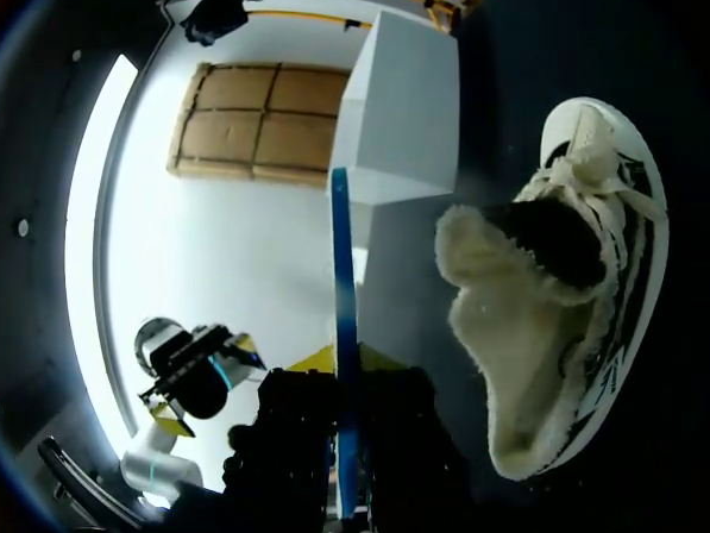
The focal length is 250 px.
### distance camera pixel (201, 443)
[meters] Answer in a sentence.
The distance between the lens and pixel (201, 443) is 1.398 meters.

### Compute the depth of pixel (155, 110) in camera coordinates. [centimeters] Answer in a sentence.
The camera sees pixel (155, 110) at a depth of 112.1 centimeters.

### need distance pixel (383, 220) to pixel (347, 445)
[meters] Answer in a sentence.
Taking depth into account, pixel (383, 220) and pixel (347, 445) are 0.555 meters apart.

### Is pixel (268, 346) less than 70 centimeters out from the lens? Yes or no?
No

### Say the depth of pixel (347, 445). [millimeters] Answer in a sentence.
From the viewpoint of this photo, pixel (347, 445) is 78 millimeters away.

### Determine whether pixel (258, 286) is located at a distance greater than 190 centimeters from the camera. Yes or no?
No

